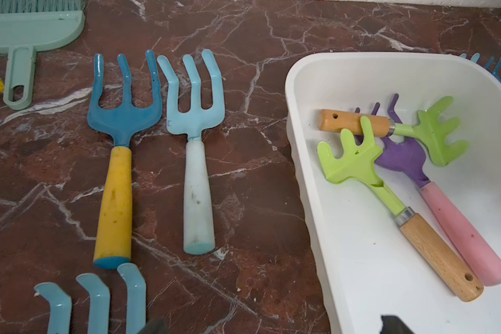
**Camera's-eye view: which sideways move, left or right, would risk hitting the light blue rake at [98, 331]?**
left

**Suppose the image is mirrored so that its top and bottom trade places. Is the light blue rake at [98, 331] then on the left or right side?**
left

**As the wrist camera sees it, which direction, left or right, brings the gripper toward contact with the yellow handle at [117, 167]?**
left

**Rotate this picture by 180°. Which side is the pale blue rake at [197, 167] on relative to the yellow handle at [117, 167], right or left?**
left

